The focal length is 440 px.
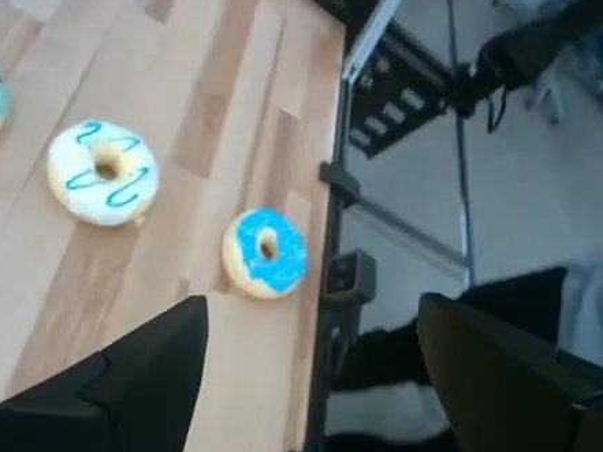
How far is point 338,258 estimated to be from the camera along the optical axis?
44.5 centimetres

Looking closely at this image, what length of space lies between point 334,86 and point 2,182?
1.379 feet

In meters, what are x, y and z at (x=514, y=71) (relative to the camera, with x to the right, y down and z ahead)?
(0.331, -0.240, 0.705)

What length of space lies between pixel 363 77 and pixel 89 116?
0.495 metres

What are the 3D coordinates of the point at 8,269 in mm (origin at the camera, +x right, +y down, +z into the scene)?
(-197, 29, 286)

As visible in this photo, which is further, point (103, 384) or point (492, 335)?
point (492, 335)

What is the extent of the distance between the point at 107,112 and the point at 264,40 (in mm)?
246

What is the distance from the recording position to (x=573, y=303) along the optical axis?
2.217 feet

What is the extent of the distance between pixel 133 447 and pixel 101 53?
0.412m

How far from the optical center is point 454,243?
2260 millimetres

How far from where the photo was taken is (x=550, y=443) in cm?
6.5

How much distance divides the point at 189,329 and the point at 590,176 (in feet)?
15.293

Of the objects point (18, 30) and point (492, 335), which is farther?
point (18, 30)

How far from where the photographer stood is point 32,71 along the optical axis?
347mm

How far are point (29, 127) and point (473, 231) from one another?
2379 mm

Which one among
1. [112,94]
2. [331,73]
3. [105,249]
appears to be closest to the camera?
[105,249]

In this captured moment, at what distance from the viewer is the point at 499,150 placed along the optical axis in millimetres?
3040

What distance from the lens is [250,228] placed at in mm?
390

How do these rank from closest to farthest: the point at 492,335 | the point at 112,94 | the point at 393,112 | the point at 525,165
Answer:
1. the point at 492,335
2. the point at 112,94
3. the point at 393,112
4. the point at 525,165

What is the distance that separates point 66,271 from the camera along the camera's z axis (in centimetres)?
30.8

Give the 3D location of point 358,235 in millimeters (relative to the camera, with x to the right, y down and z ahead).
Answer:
(235, 40, 1848)

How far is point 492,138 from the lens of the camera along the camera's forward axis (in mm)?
3059

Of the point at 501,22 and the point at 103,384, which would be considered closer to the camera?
the point at 103,384
